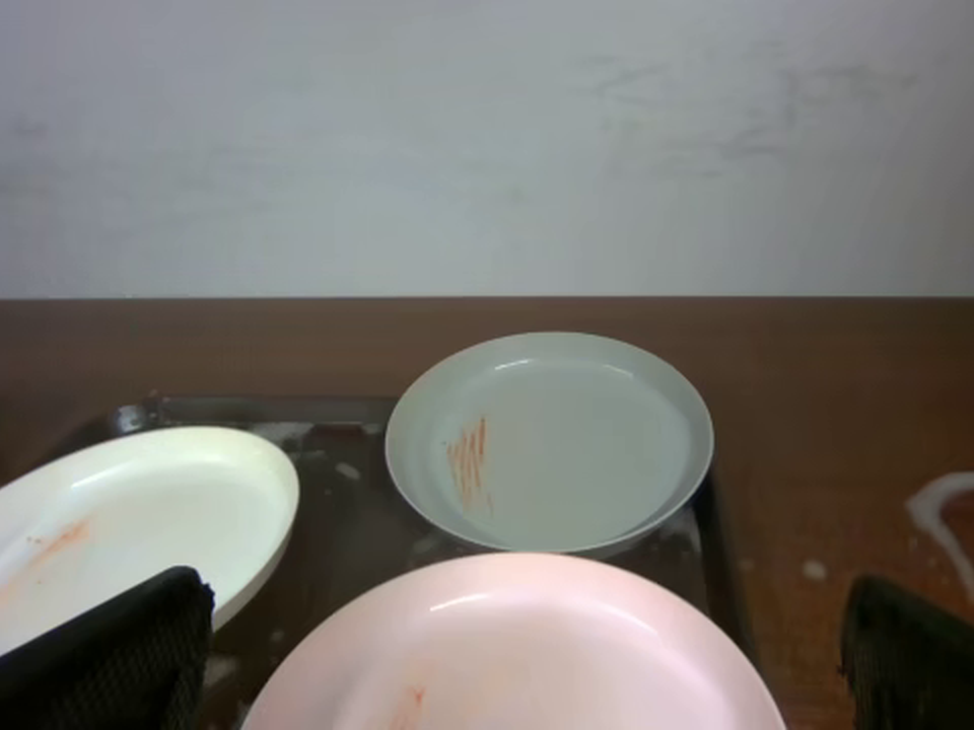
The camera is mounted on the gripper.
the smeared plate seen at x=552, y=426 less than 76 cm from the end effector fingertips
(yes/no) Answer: yes
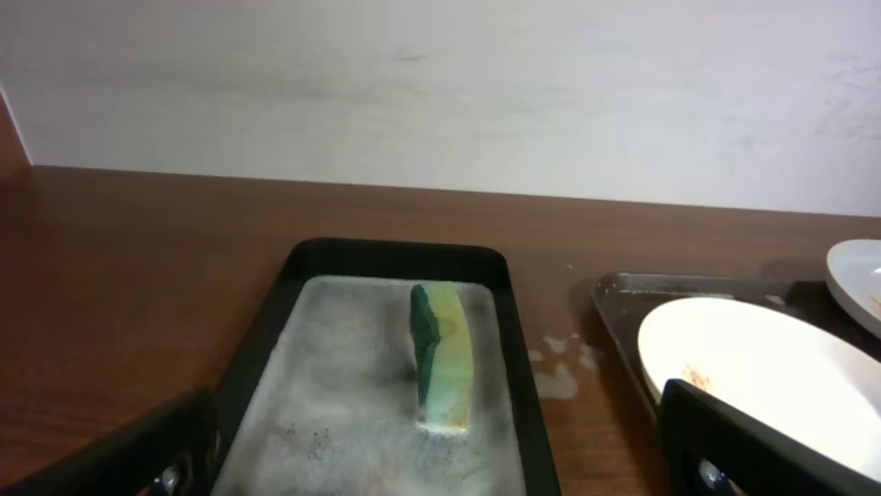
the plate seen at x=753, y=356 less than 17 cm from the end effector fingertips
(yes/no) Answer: no
